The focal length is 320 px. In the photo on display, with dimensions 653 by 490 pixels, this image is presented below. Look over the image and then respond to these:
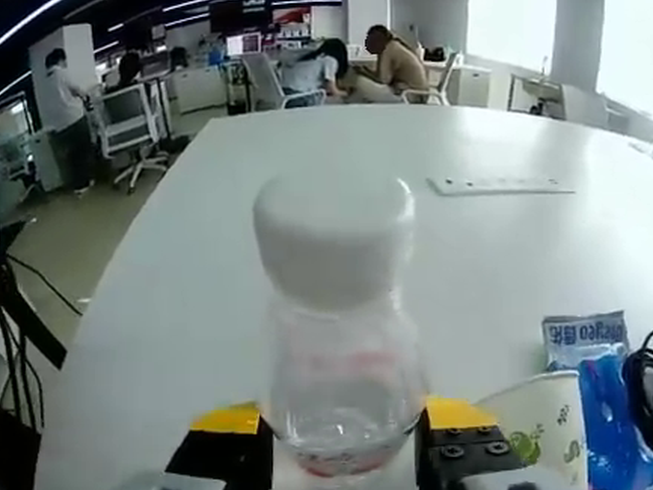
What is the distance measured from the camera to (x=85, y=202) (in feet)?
7.846

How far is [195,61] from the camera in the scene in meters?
4.710

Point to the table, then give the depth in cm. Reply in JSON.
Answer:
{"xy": [456, 243], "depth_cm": 32.7}

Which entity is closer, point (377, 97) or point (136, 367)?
point (136, 367)

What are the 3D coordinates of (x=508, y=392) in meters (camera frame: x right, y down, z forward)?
(0.094, 0.075, 0.131)

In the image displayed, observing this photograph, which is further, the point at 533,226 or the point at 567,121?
the point at 567,121

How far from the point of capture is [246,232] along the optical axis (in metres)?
0.363

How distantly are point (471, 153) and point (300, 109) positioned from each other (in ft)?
1.721

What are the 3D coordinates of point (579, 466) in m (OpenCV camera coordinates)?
(0.124, 0.108, 0.089)

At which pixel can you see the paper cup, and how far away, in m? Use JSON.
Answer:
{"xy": [539, 421], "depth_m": 0.113}

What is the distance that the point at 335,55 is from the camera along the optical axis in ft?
7.192

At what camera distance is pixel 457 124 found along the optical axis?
0.733 metres

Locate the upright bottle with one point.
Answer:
(338, 341)

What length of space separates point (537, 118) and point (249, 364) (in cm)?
123.3

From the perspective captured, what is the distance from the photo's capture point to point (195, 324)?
0.835 ft

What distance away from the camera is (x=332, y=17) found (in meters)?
4.850

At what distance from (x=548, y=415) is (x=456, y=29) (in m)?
5.161

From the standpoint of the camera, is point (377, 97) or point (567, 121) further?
point (377, 97)

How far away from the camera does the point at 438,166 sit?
497mm

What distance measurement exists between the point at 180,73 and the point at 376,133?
520.8 centimetres
